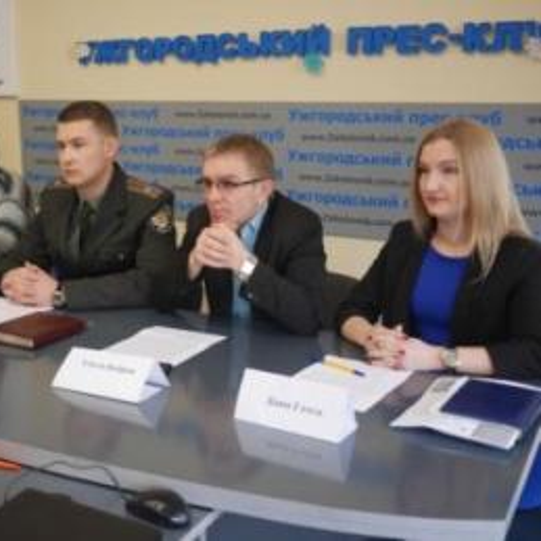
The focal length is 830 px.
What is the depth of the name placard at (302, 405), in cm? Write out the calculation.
Endpoints: (237, 394), (356, 422)
Real size ~ 23.5 cm
Apparent size = sqrt((356 - 237)**2 + (422 - 394)**2) = 122 px
Depth = focal length * real size / apparent size = 830 * 23.5 / 122 = 159.9 cm
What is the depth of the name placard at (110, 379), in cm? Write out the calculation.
Endpoints: (59, 366), (169, 385)
Real size ~ 24.1 cm
Apparent size = sqrt((169 - 59)**2 + (385 - 366)**2) = 112 px
Depth = focal length * real size / apparent size = 830 * 24.1 / 112 = 178.6 cm
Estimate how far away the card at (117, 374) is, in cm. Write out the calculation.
Endpoints: (60, 366), (169, 385)
Real size ~ 24.1 cm
Apparent size = sqrt((169 - 60)**2 + (385 - 366)**2) = 111 px
Depth = focal length * real size / apparent size = 830 * 24.1 / 111 = 180.2 cm
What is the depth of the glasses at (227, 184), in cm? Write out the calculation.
Endpoints: (197, 180), (265, 180)
Real size ~ 18.3 cm
Apparent size = 265 - 197 = 68 px
Depth = focal length * real size / apparent size = 830 * 18.3 / 68 = 223.4 cm
